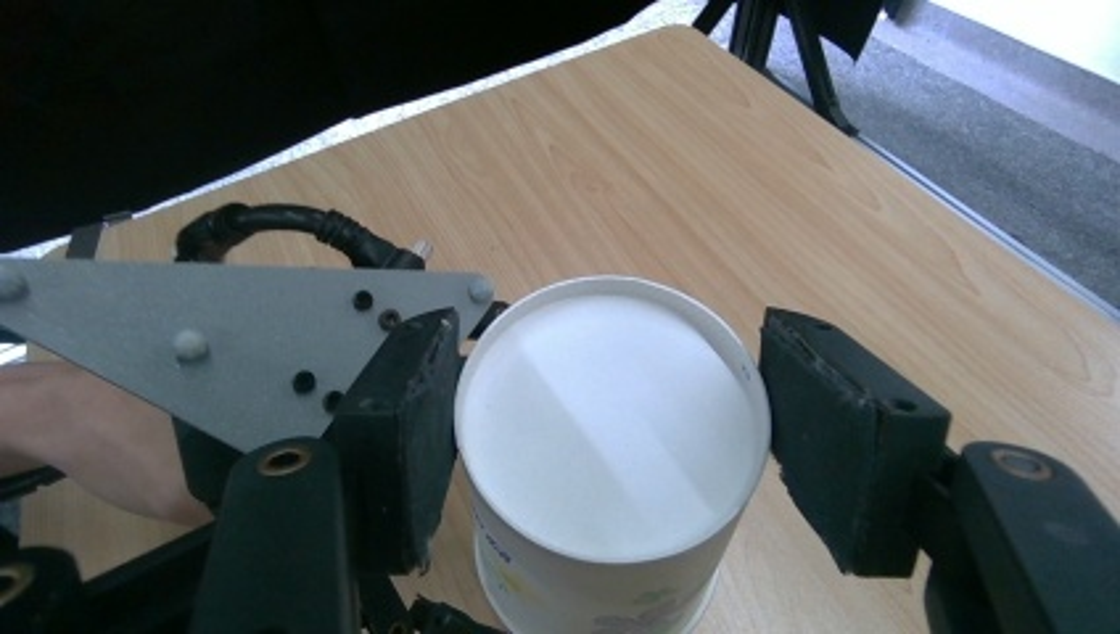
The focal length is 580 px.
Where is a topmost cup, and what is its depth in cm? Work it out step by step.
Pixel: (614, 437)
Opposite edges: (460, 454), (767, 454)
Size in the image = 767 - 460 = 307 px
True size ≈ 4.6 cm
Distance from the camera = focal length * true size / size in the image = 580 * 4.6 / 307 = 8.7 cm
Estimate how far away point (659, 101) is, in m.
0.491
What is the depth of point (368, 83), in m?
1.240
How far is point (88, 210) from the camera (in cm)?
111.1
